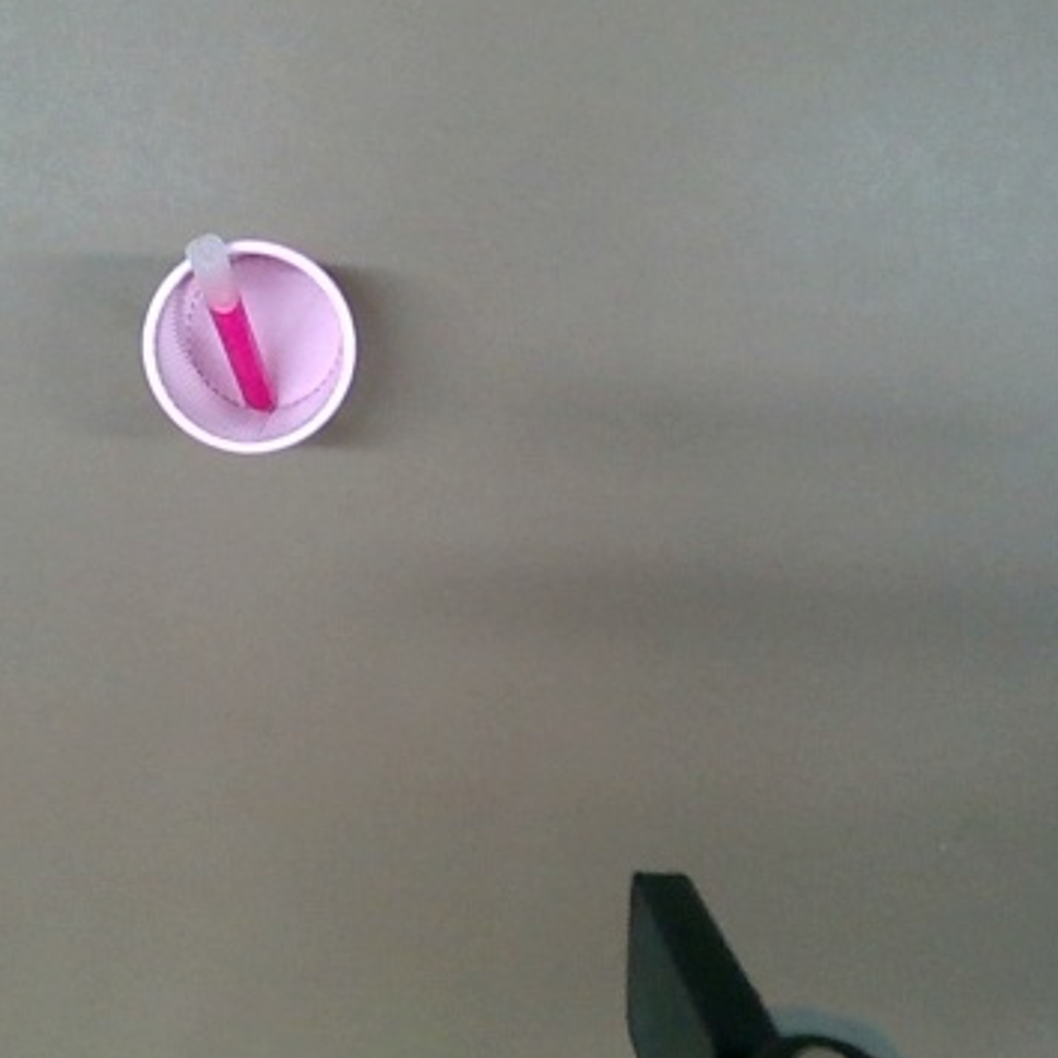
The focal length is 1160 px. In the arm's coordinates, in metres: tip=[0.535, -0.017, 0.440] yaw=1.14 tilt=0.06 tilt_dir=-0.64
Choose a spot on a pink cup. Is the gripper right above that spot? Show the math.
Pink cup: pixel (297, 306)
Where the gripper would land: (352, 500)
Error right in the picture: about -0.024 m
Error up in the picture: about 0.100 m
Picture right, in the arm's axes = (cos(yaw), sin(yaw)) = (cos(1.14), sin(1.14)) = (0.418, 0.909)
Picture up, in the arm's axes = (-sin(yaw), cos(yaw)) = (-0.909, 0.418)
Move = error right * picture right + error up * picture up = -0.024 * (0.418, 0.909) + 0.100 * (-0.909, 0.418) = (-0.101, 0.020) m
New position = tip + move = (0.535, -0.017) + (-0.101, 0.020) = (0.434, 0.003) m
Distance to move = sqrt((-0.101)^2 + 0.020^2) = 0.103 m
Lined up (within 0.02 m)? 0.103 >= 0.02, so no
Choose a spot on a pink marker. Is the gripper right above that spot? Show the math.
Pink marker: pixel (210, 255)
Where the gripper would land: (352, 500)
Error right in the picture: about -0.052 m
Error up in the picture: about 0.119 m
Picture right, in the arm's axes = (cos(yaw), sin(yaw)) = (cos(1.14), sin(1.14)) = (0.418, 0.909)
Picture up, in the arm's axes = (-sin(yaw), cos(yaw)) = (-0.909, 0.418)
Move = error right * picture right + error up * picture up = -0.052 * (0.418, 0.909) + 0.119 * (-0.909, 0.418) = (-0.130, 0.002) m
New position = tip + move = (0.535, -0.017) + (-0.130, 0.002) = (0.405, -0.015) m
Distance to move = sqrt((-0.130)^2 + 0.002^2) = 0.130 m
Lined up (within 0.02 m)? 0.130 >= 0.02, so no
